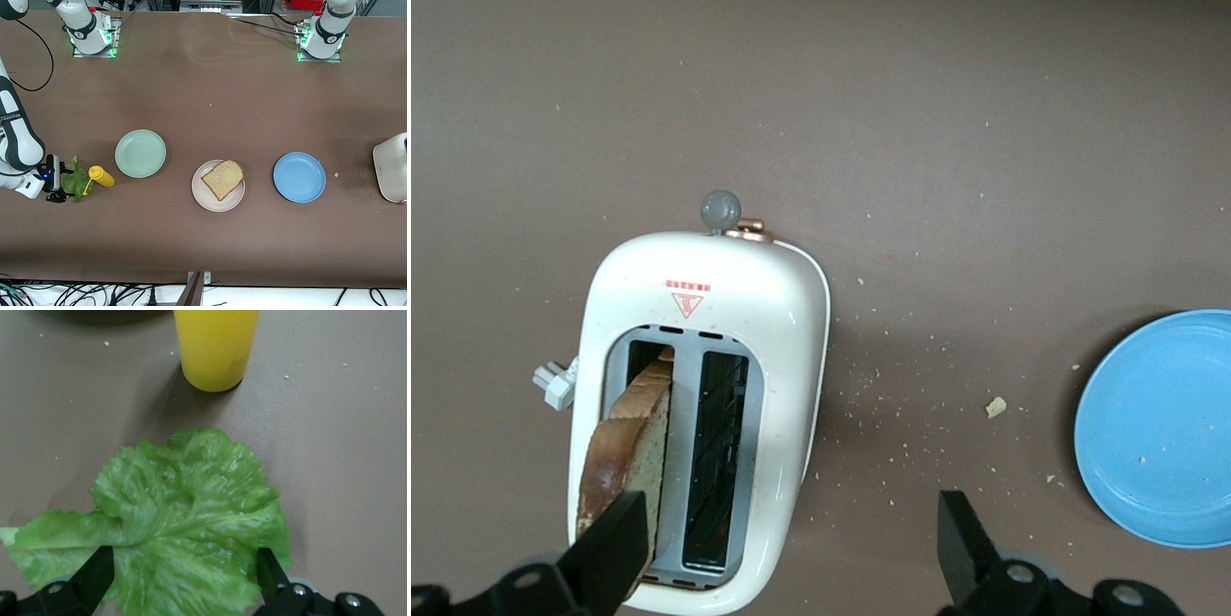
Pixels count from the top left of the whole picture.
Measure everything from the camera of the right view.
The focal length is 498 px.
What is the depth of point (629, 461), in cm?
22.2
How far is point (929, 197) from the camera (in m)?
0.411
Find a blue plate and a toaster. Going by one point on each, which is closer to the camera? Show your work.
Blue plate: pixel (1160, 430), depth ≈ 41.6 cm
Toaster: pixel (775, 336), depth ≈ 26.4 cm
Comparison: 26.4 < 41.6
Answer: toaster
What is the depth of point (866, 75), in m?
0.403
